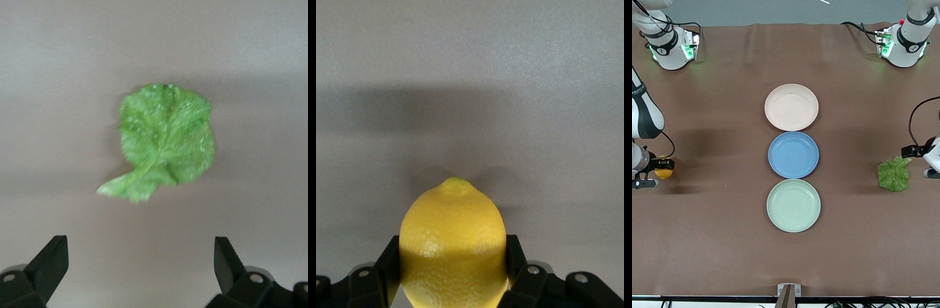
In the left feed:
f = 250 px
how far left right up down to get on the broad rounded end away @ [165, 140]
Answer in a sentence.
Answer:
To line the gripper up with the broad rounded end away @ [165, 140], it should move 1 inch to the right and 3 inches up.
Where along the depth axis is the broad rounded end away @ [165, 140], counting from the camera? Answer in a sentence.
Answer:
The picture puts the broad rounded end away @ [165, 140] at a depth of 12 inches.
